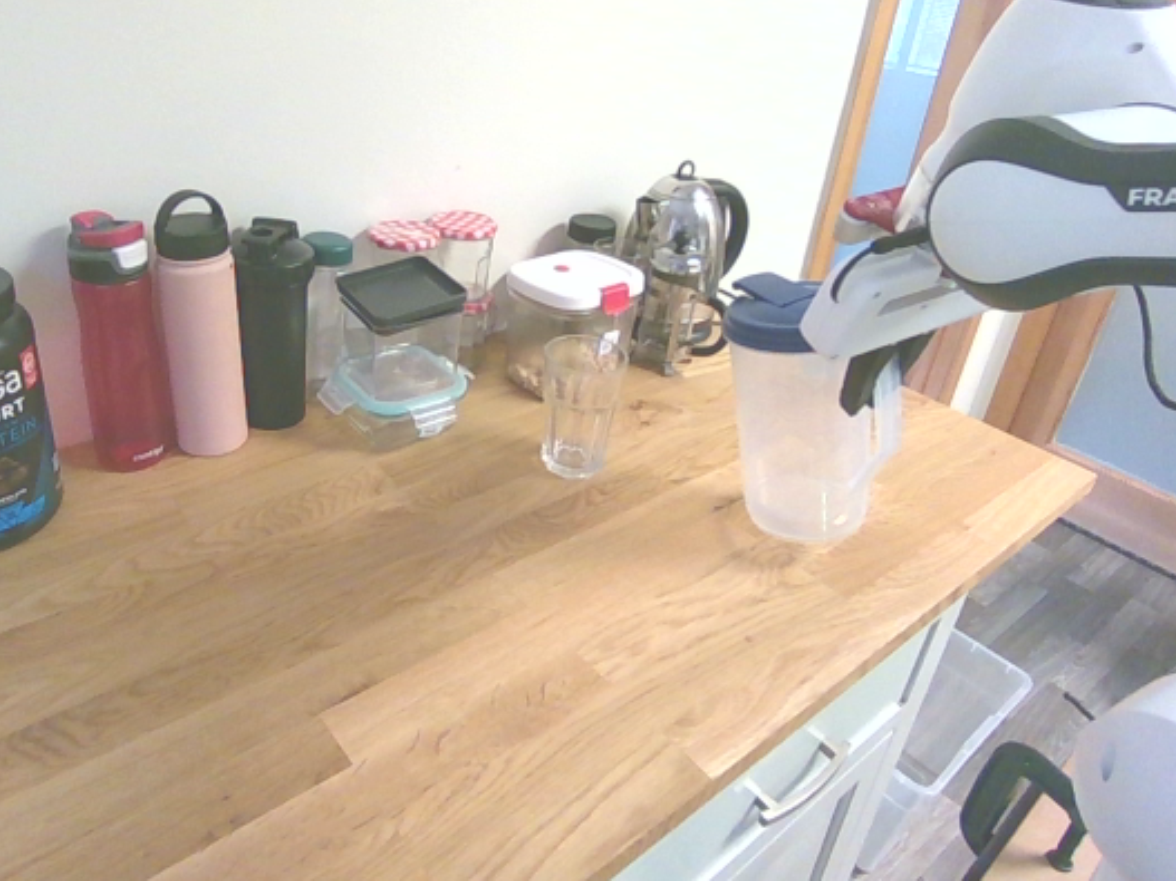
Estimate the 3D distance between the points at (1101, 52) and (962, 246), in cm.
13.4
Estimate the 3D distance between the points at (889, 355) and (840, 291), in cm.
11.0
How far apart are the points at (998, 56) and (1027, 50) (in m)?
0.02
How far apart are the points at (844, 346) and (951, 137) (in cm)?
14.8
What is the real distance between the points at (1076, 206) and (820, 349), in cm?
21.3
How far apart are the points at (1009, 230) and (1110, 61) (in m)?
0.13
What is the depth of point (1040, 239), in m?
0.41
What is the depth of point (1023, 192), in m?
0.42
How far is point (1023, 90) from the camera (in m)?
0.49
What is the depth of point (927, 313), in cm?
61.4
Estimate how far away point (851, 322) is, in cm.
58.0
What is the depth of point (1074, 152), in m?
0.40
